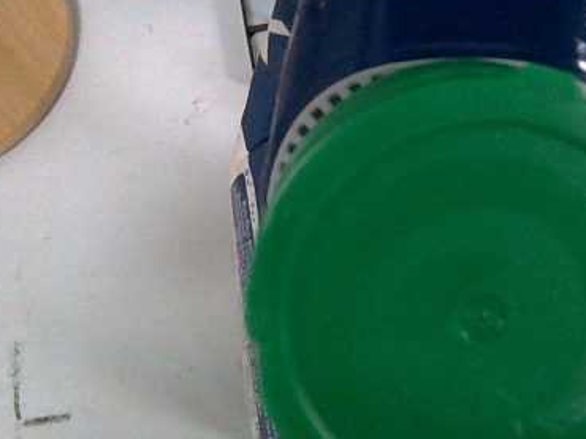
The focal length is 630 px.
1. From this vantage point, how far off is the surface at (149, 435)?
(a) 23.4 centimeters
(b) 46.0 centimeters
(a) 23.4 centimeters
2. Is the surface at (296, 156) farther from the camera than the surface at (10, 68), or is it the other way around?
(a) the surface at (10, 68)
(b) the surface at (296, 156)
(a) the surface at (10, 68)
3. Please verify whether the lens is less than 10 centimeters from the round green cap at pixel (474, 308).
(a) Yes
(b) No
(a) Yes
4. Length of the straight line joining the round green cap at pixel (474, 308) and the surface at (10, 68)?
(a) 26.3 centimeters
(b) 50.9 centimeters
(a) 26.3 centimeters
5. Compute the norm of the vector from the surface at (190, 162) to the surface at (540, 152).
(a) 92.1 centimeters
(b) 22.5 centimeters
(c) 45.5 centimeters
(b) 22.5 centimeters
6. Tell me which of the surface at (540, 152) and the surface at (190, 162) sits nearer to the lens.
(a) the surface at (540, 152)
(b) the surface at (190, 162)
(a) the surface at (540, 152)
